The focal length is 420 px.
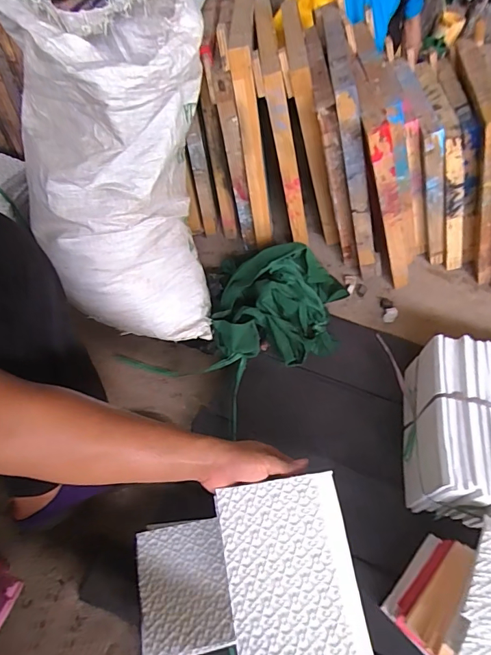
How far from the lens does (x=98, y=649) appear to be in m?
0.617

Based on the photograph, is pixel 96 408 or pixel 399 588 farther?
pixel 399 588

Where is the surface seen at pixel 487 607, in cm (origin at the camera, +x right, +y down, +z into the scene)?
(30.8, 35.7, 56.1)

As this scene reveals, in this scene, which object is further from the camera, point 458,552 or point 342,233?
point 342,233

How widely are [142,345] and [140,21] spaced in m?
0.595

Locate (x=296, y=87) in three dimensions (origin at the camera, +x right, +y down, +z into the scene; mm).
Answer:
(96, -460, 789)

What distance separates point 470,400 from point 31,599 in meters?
0.775

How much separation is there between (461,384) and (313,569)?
43.7cm

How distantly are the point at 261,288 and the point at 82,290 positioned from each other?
358 mm

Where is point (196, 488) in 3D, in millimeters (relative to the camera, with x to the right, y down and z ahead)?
(-89, 284, 743)

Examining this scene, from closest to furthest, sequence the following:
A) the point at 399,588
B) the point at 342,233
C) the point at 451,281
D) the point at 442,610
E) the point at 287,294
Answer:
the point at 442,610
the point at 399,588
the point at 287,294
the point at 342,233
the point at 451,281

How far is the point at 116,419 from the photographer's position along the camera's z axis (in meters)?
0.479

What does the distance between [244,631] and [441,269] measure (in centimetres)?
97.0

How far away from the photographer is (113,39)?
2.217 ft

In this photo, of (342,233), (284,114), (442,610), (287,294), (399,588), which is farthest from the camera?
(342,233)

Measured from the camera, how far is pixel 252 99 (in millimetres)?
768

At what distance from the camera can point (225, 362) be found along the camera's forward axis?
2.750 ft

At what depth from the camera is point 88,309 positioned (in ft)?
2.631

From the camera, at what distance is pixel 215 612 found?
59.3 centimetres

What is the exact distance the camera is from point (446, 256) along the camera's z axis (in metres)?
1.109

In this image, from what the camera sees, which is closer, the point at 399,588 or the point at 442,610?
the point at 442,610

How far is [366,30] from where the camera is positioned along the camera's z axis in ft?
3.044

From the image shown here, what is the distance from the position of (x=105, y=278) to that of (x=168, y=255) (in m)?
0.127
